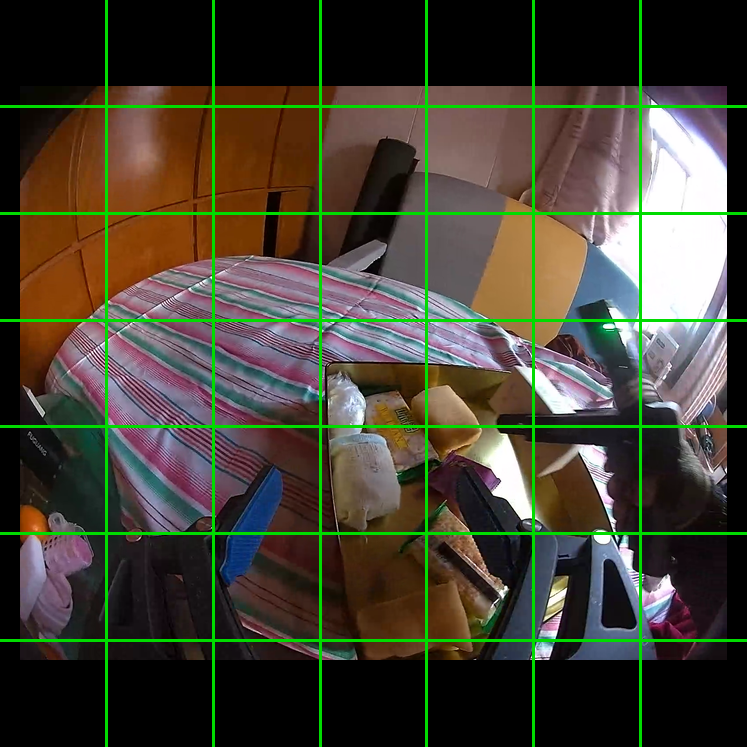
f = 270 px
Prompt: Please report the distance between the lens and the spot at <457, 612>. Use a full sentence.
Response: From where the picture was taken, the spot at <457, 612> is about 4.9 inches away.

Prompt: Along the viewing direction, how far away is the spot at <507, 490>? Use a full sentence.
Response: The spot at <507, 490> sits 10.1 inches from the camera.

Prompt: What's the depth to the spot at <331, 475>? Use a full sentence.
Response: The camera depth at the spot at <331, 475> is 7.3 inches.

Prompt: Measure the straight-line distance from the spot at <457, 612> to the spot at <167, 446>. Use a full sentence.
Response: Measured in 3D, the distance from the spot at <457, 612> to the spot at <167, 446> is 11.2 inches.

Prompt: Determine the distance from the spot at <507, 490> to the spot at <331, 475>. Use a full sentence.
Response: The Euclidean distance from the spot at <507, 490> to the spot at <331, 475> measures 7.8 inches.

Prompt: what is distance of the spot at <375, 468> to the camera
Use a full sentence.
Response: The spot at <375, 468> is at a depth of 8.0 inches.

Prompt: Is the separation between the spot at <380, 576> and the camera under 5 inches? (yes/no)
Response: No

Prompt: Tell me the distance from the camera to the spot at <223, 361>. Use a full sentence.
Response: The range from the camera to the spot at <223, 361> is 12.4 inches.

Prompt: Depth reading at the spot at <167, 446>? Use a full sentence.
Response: The z-distance from the camera to the spot at <167, 446> is 8.4 inches.

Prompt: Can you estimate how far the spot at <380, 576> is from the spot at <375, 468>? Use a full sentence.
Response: From the spot at <375, 468> to the spot at <380, 576> it is 3.6 inches.

